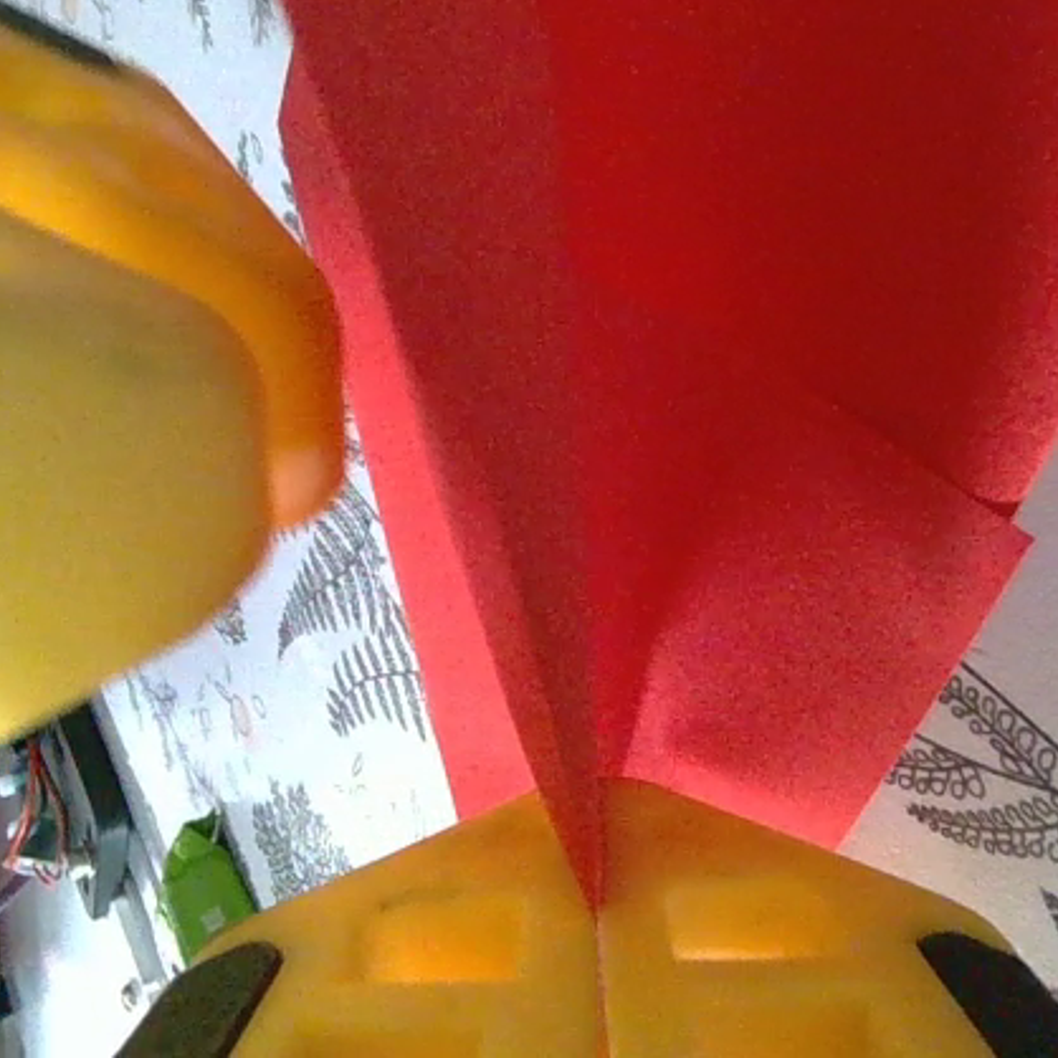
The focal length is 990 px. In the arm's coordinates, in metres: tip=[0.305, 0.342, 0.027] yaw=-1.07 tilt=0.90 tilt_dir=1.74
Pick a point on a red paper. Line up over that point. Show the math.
Red paper: at (742, 183)
Where the gripper would land: (672, 789)
Offset right in the image ≈ 0.008 m
Offset up in the image ≈ 0.058 m
Image right, in the arm's axes = (cos(yaw), sin(yaw)) = (cos(-1.07), sin(-1.07)) = (0.480, -0.877)
Image up, in the arm's axes = (-sin(yaw), cos(yaw)) = (0.877, 0.480)
Move = offset right × image right + offset up × image up = 0.008 × (0.480, -0.877) + 0.058 × (0.877, 0.480) = (0.055, 0.021) m
Goal = tip + move = (0.305, 0.342) + (0.055, 0.021) = (0.360, 0.363) m
Distance to move = √(0.055² + 0.021²) = 0.059 m
Lined up to begin with (within 0.02 m)? 0.059 ≥ 0.02, so no
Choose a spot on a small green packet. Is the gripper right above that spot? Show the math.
Small green packet: at (203, 892)
Where the gripper would land: (672, 789)
Offset right in the image ≈ -0.153 m
Offset up in the image ≈ -0.090 m
Image right, in the arm's axes = (cos(yaw), sin(yaw)) = (cos(-1.07), sin(-1.07)) = (0.480, -0.877)
Image up, in the arm's axes = (-sin(yaw), cos(yaw)) = (0.877, 0.480)
Move = offset right × image right + offset up × image up = -0.153 × (0.480, -0.877) + (-0.090) × (0.877, 0.480) = (-0.152, 0.091) m
Goal = tip + move = (0.305, 0.342) + (-0.152, 0.091) = (0.153, 0.433) m
Distance to move = √((-0.152)² + 0.091²) = 0.177 m
Lined up (within 0.02 m)? 0.177 ≥ 0.02, so no
